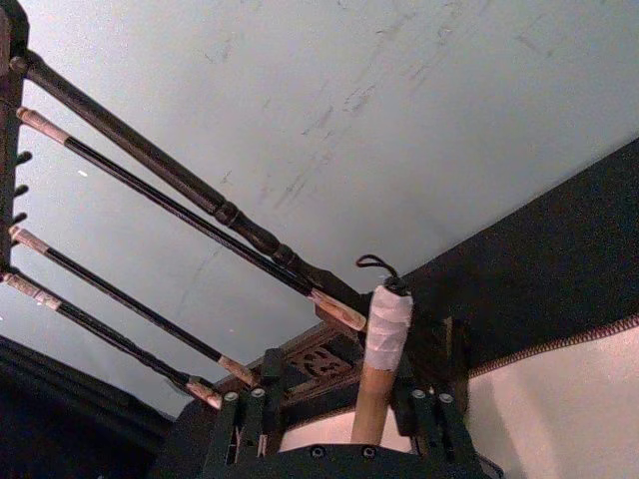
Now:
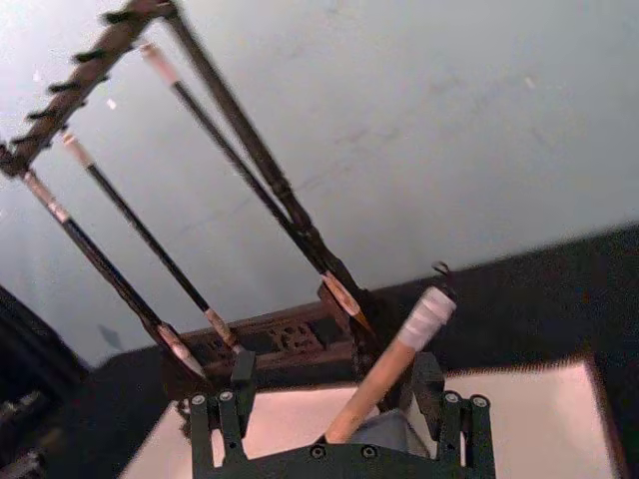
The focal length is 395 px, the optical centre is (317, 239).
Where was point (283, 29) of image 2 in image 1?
[201, 33]
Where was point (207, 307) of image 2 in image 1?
[219, 356]
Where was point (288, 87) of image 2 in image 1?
[231, 93]
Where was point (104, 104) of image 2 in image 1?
[77, 175]
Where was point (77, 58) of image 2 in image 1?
out of view
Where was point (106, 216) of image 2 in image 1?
[124, 279]
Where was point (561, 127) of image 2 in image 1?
[553, 21]
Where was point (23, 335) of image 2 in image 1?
[103, 406]
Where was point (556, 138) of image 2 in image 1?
[551, 36]
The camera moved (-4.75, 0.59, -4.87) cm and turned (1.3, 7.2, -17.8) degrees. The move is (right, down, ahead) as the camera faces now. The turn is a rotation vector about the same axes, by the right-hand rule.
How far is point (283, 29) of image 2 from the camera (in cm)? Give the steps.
Match in image 1: (201, 33)
Lens distortion: small
Without the rotation = (201, 33) rotated by (-1.3, -7.2, 17.8) degrees = (218, 3)
Shift in x = 218 - 283 = -65 px
Pixels from centre = 218 - 317 = -99 px
Depth = (focal length * move right - pixels from centre * move ahead) / shift = (395 * (-4.75) - (-99) * (-4.87)) / (-65) = (-1876.25 - 482.13) / (-65) = -2358.38 / (-65) = 36.3 cm
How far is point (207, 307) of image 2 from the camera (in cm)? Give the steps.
Match in image 1: (219, 356)
Lens distortion: small
Without the rotation = (219, 356) rotated by (-1.3, -7.2, 17.8) degrees = (129, 326)
Shift in x = 129 - 207 = -78 px
Pixels from centre = 129 - 317 = -188 px
Depth = (focal length * move right - pixels from centre * move ahead) / shift = (395 * (-4.75) - (-188) * (-4.87)) / (-78) = (-1876.25 - 915.56) / (-78) = -2791.81 / (-78) = 35.8 cm
